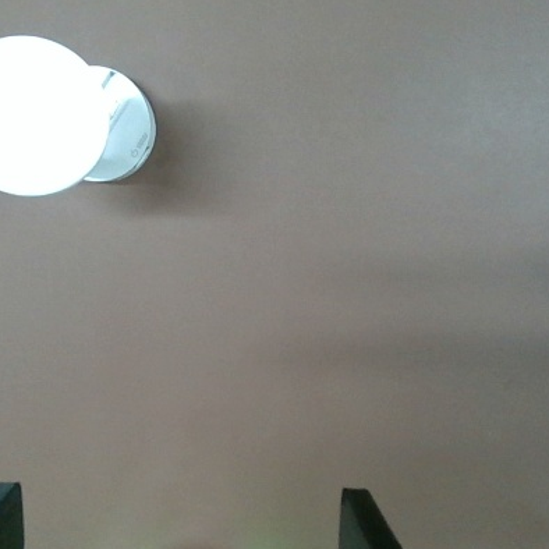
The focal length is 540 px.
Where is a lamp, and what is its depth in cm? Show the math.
Position in the image: (39, 121)
Opposite edges: (14, 192), (77, 56)
Size in the image = √((77 − 14)² + (192 − 56)²) = 150 px
Real size ≈ 11.1 cm
Distance = focal length × real size ÷ size in the image = 540 × 11.1 ÷ 150 = 40.0 cm
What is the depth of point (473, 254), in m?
0.622
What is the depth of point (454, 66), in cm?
57.6
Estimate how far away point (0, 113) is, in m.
0.387
